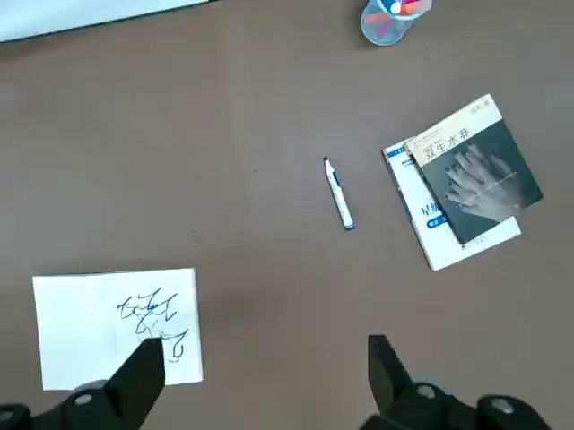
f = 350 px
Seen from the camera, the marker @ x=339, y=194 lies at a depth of 618 millimetres.
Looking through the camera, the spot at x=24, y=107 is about 614 millimetres away.
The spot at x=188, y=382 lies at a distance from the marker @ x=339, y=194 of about 441 millimetres.
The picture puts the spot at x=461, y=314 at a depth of 639 millimetres.
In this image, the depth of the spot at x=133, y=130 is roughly 618 millimetres.
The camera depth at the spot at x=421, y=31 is 614 millimetres.
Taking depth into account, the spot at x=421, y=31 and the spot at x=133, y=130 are 543 millimetres apart.
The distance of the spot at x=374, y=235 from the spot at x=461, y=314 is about 222 millimetres.
